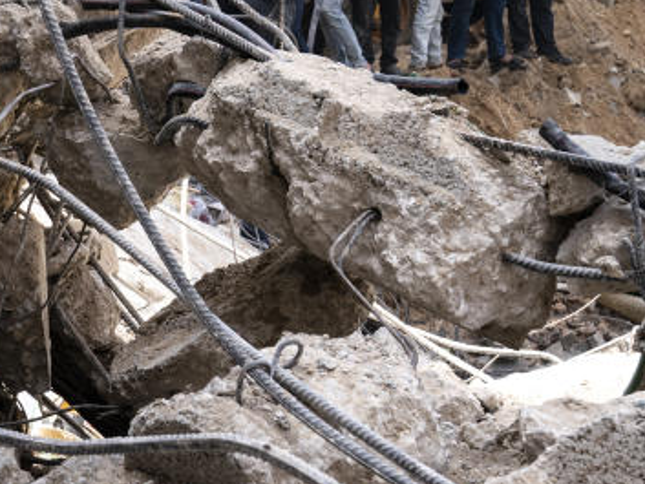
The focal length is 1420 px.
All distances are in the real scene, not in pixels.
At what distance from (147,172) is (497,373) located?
251cm

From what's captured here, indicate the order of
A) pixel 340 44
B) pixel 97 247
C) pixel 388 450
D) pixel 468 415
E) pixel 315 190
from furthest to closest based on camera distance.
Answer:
pixel 340 44
pixel 97 247
pixel 315 190
pixel 468 415
pixel 388 450

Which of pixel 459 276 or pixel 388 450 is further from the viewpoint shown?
pixel 459 276

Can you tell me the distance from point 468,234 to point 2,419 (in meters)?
2.02

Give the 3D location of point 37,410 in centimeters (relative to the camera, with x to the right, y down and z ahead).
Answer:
(-101, 60, 498)

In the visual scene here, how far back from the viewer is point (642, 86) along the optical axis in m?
10.3

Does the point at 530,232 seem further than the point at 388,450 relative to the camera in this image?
Yes

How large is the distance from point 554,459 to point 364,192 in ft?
3.09

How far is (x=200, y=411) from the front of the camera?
244 cm

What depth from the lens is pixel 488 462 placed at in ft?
8.61

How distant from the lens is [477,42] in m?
10.8

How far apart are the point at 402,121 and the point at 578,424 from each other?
2.95ft

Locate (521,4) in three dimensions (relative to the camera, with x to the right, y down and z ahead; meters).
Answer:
(1.37, -1.65, 10.04)

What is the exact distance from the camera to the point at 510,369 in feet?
20.7

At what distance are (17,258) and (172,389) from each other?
2.06ft

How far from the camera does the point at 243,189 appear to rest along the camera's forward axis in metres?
3.48

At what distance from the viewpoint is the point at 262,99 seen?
340 centimetres

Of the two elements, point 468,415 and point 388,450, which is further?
point 468,415

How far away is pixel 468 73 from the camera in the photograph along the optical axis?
32.6ft

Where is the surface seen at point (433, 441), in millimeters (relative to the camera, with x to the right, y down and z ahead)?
(196, 355, 2594)

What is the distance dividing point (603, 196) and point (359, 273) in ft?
1.84

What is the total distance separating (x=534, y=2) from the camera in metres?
10.1

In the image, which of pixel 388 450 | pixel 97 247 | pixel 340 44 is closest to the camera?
pixel 388 450
